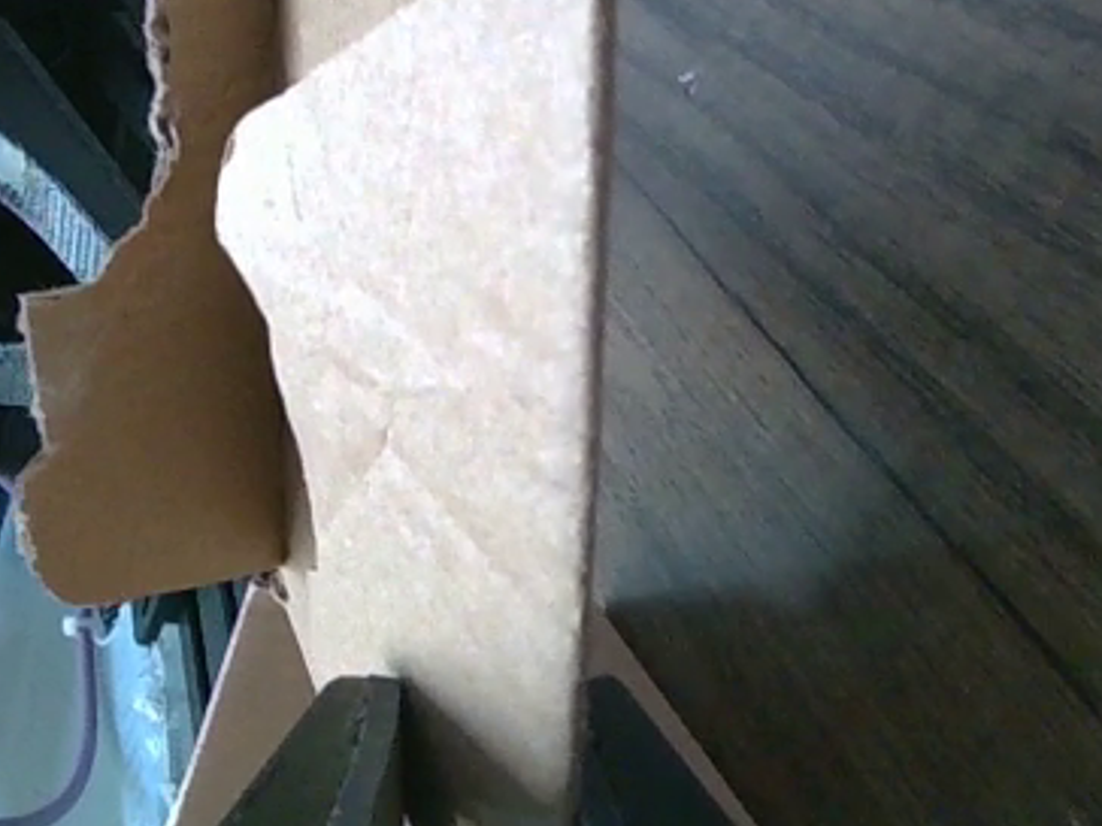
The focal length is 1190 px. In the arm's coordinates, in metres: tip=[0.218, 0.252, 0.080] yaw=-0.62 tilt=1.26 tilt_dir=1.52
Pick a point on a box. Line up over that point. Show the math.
Box: at (322, 376)
Where the gripper would land: (1047, 795)
Error right in the picture ≈ 0.006 m (measured parallel to the ground, though from here the point appears left of the landing spot)
Error up in the picture ≈ 0.026 m
Picture right, in the arm's axes = (cos(yaw), sin(yaw)) = (cos(-0.62), sin(-0.62)) = (0.814, -0.581)
Picture up, in the arm's axes = (-sin(yaw), cos(yaw)) = (0.581, 0.814)
Move = error right × picture right + error up × picture up = 0.006 × (0.814, -0.581) + 0.026 × (0.581, 0.814) = (0.020, 0.018) m
New position = tip + move = (0.218, 0.252) + (0.020, 0.018) = (0.238, 0.270) m
Distance to move = √(0.020² + 0.018²) = 0.027 m
Lined up already (within 0.02 m)? 0.027 ≥ 0.02, so no
